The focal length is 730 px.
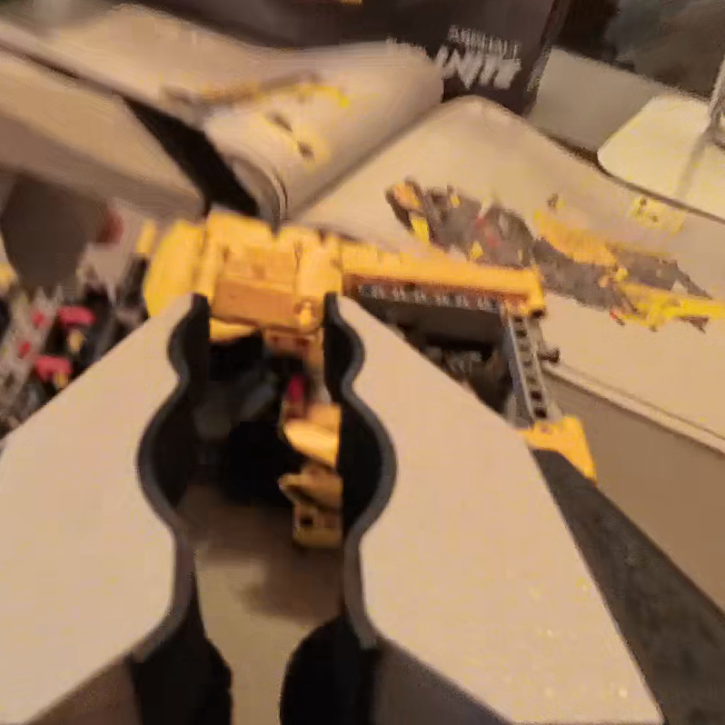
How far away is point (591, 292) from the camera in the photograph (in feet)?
1.244

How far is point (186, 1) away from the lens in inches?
22.07

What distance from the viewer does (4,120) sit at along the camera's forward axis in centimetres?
12.6

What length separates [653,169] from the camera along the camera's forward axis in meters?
0.492

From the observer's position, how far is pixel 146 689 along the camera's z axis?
0.220ft

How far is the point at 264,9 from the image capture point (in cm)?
54.2

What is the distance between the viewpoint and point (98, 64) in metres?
0.478

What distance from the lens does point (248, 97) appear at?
0.422m
